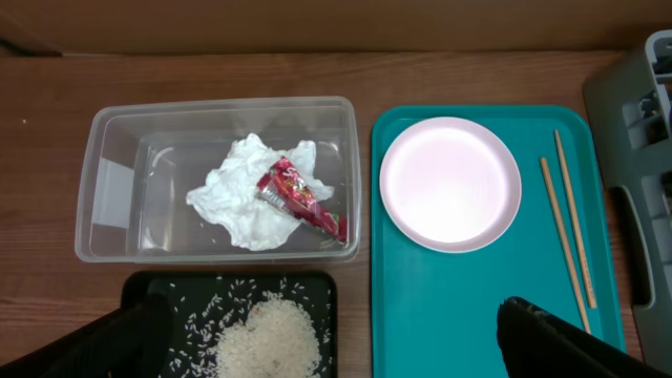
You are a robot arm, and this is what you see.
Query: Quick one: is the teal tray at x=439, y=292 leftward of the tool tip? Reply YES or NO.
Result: NO
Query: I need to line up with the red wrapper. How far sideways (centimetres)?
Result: 6.4 centimeters left
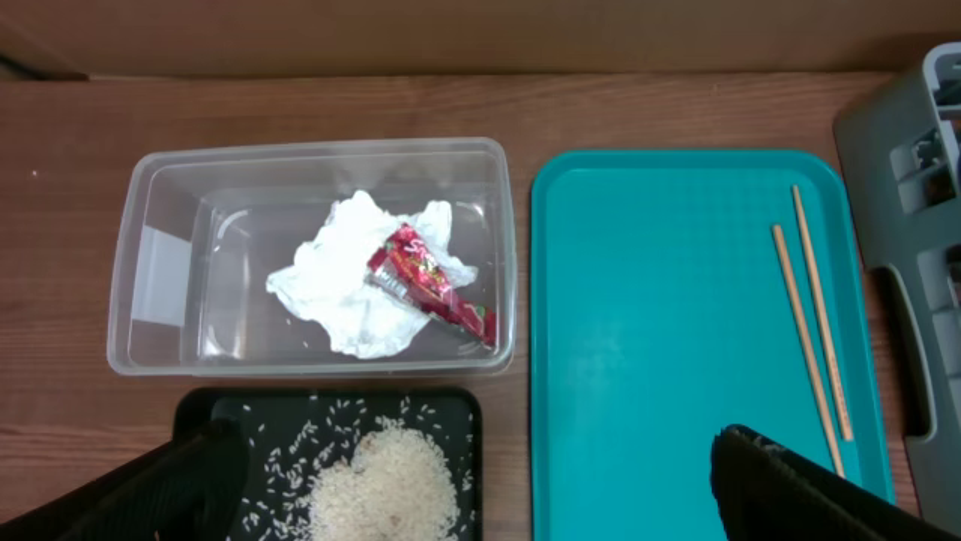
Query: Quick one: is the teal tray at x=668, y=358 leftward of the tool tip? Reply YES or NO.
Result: NO
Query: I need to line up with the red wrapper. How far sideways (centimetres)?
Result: 6.4 centimeters left
